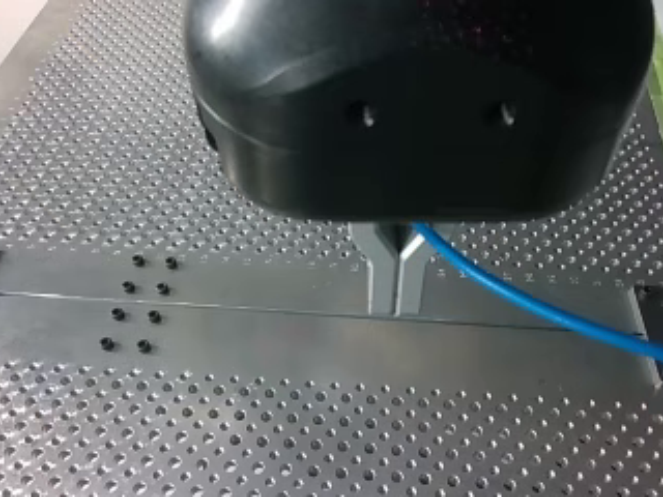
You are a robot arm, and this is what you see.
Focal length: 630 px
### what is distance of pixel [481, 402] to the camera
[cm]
48.4 centimetres

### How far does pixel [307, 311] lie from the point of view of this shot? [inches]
21.4 inches

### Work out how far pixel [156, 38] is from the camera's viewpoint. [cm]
83.8 centimetres

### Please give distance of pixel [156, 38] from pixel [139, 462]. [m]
0.582 metres

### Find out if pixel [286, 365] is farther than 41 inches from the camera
no

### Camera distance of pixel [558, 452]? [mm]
457 millimetres

